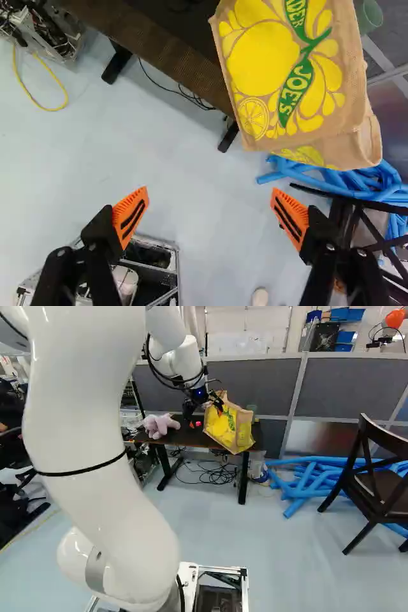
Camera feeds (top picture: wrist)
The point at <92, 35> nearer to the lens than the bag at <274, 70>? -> no
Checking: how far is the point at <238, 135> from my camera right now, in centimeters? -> 119.1 centimeters.
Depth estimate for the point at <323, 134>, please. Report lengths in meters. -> Around 0.274 meters.
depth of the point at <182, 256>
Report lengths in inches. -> About 43.3 inches.
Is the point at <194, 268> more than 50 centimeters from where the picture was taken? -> yes
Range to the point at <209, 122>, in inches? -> About 44.8 inches.
